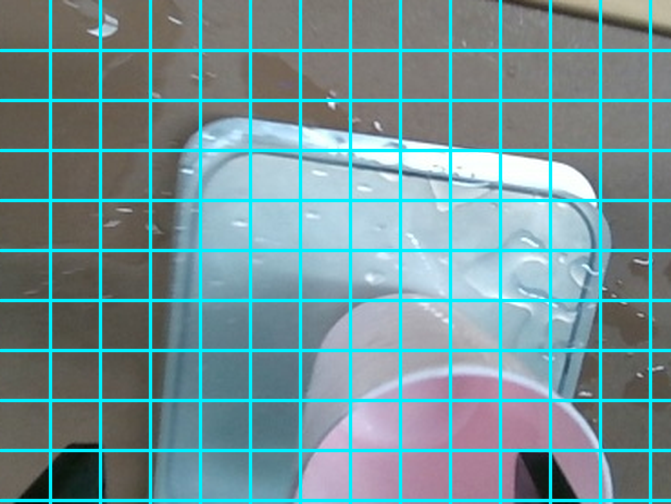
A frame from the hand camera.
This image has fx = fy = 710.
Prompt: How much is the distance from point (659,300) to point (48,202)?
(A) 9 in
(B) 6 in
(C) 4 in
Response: A

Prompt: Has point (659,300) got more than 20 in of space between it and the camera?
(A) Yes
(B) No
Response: B

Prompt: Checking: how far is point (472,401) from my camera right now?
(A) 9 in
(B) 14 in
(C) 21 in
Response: A

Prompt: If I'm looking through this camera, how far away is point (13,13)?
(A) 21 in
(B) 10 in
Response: B

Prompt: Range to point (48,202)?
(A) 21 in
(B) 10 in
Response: B

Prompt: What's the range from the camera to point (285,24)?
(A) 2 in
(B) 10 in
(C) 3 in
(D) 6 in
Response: B

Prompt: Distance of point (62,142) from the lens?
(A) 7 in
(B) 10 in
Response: B

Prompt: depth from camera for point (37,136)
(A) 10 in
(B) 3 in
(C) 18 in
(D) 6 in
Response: A

